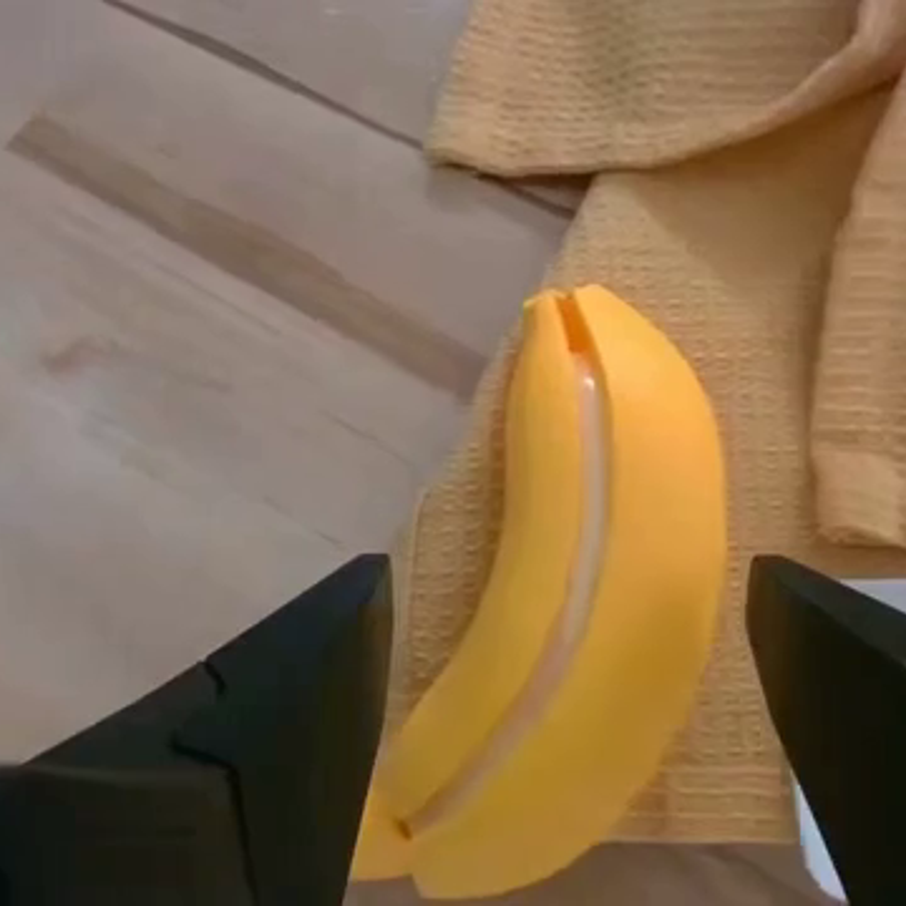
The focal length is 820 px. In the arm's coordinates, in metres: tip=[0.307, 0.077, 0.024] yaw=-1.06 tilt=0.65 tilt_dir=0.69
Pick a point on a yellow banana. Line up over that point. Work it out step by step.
Yellow banana: pixel (567, 592)
Where the gripper would land: (594, 598)
Offset right in the image ≈ -0.003 m
Offset up in the image ≈ 0.001 m
Image right, in the arm's axes = (cos(yaw), sin(yaw)) = (cos(-1.06), sin(-1.06)) = (0.489, -0.872)
Image up, in the arm's axes = (-sin(yaw), cos(yaw)) = (0.872, 0.489)
Move = offset right × image right + offset up × image up = -0.003 × (0.489, -0.872) + 0.001 × (0.872, 0.489) = (-0.001, 0.003) m
Target = tip + move = (0.307, 0.077) + (-0.001, 0.003) = (0.306, 0.080) m
Length of the move = √((-0.001)² + 0.003²) = 0.003 m
Lined up to begin with (within 0.02 m)? 0.003 < 0.02, so yes
